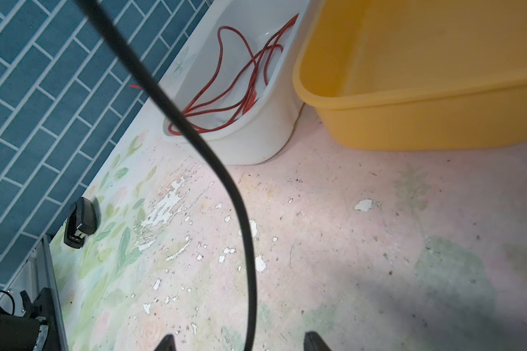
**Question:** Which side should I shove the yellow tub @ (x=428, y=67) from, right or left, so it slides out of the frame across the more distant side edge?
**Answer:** Right

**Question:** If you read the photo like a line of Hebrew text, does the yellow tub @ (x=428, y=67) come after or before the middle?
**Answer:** Before

